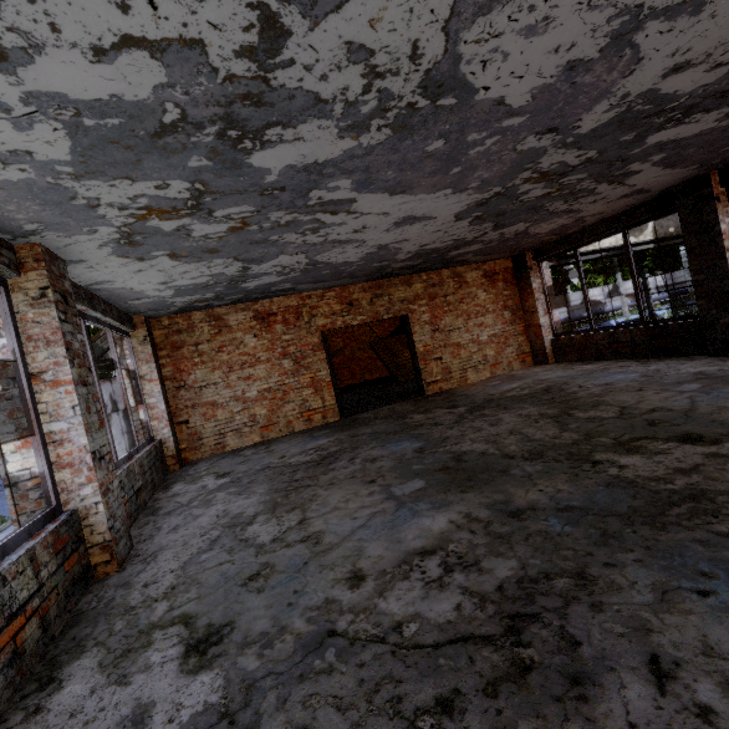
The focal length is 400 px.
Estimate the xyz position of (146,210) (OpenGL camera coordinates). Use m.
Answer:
(-1.96, 1.39, -3.56)

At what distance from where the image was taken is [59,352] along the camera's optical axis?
373 cm

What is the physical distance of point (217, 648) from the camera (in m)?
2.42

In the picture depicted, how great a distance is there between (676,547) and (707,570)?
23cm

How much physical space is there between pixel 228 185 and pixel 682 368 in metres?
7.75

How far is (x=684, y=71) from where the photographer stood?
127 inches

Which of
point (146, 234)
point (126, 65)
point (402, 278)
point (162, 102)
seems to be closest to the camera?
point (126, 65)

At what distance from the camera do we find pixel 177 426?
28.4ft

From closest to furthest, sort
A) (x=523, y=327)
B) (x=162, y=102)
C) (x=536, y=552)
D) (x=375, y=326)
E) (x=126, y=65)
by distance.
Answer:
1. (x=126, y=65)
2. (x=162, y=102)
3. (x=536, y=552)
4. (x=523, y=327)
5. (x=375, y=326)

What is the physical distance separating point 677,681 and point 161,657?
2.68 metres

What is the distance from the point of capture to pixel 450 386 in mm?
10771

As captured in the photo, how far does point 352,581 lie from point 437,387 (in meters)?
8.15

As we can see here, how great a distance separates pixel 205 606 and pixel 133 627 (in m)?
0.50

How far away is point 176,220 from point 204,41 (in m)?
2.27

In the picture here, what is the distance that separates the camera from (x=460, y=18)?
2.13 meters

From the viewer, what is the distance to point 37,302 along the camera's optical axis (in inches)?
145

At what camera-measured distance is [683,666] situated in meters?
1.66

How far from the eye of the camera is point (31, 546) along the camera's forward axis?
290cm

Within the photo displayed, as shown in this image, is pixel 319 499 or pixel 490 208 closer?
pixel 319 499

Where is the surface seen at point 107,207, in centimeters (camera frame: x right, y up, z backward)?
(-217, 133, -333)

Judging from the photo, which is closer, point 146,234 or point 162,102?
point 162,102

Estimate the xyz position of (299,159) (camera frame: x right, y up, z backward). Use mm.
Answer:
(-540, 1696, -3260)

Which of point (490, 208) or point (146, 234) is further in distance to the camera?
point (490, 208)
